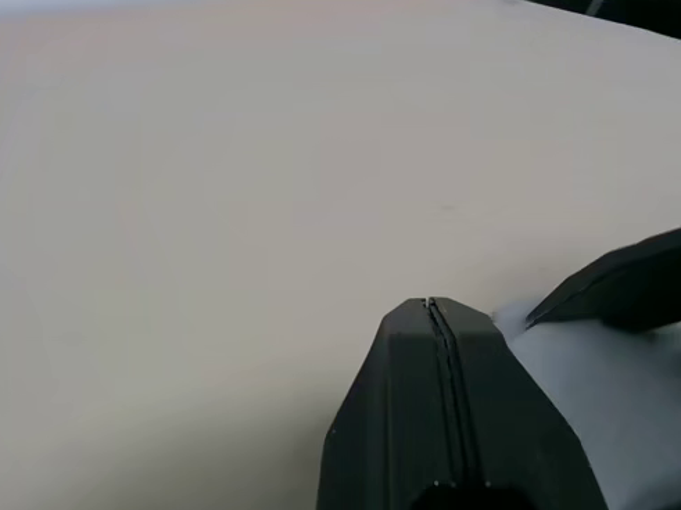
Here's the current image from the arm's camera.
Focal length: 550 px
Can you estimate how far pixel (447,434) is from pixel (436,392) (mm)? about 6 millimetres
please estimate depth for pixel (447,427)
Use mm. about 62 millimetres
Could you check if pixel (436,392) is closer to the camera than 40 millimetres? no
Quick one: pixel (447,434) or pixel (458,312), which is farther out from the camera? pixel (458,312)
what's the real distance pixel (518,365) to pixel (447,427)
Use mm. about 14 millimetres
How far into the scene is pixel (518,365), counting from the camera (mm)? about 68 millimetres
